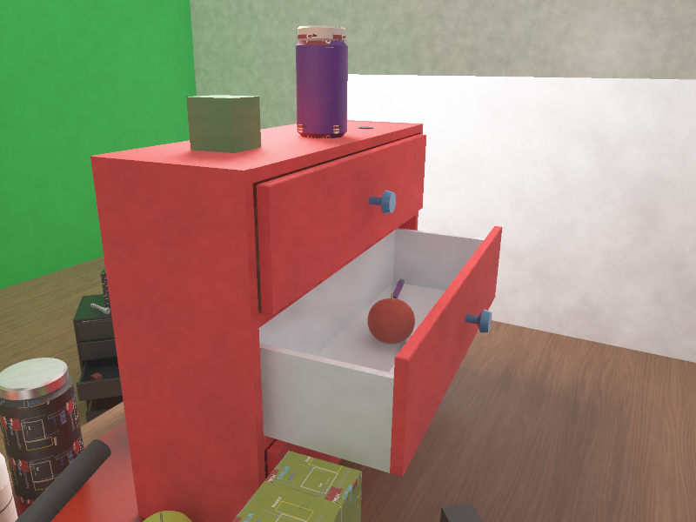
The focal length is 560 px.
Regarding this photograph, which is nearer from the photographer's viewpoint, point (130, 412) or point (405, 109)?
point (130, 412)

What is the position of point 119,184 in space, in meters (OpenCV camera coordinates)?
(-0.202, -0.067, 0.496)

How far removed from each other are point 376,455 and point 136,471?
0.285 m

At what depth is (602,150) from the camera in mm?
956

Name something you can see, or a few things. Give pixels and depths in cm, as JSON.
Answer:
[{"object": "jar", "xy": [322, 82], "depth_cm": 63.3}, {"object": "block", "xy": [224, 123], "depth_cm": 52.7}]

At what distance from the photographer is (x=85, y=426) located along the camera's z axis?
783 mm

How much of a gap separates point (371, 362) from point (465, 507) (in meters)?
0.187

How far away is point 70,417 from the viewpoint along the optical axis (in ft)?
2.083

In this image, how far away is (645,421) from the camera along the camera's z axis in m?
0.811

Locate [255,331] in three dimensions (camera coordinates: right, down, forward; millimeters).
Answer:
(-81, 61, 489)

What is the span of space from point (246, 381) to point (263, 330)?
0.069 m

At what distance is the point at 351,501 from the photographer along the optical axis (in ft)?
1.488

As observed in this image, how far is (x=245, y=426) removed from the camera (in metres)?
0.520

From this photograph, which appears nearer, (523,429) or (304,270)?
(304,270)

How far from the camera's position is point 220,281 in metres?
0.481

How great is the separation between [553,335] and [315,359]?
0.724 metres

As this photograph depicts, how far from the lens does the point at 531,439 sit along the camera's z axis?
2.517 ft

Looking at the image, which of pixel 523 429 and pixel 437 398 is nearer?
pixel 437 398
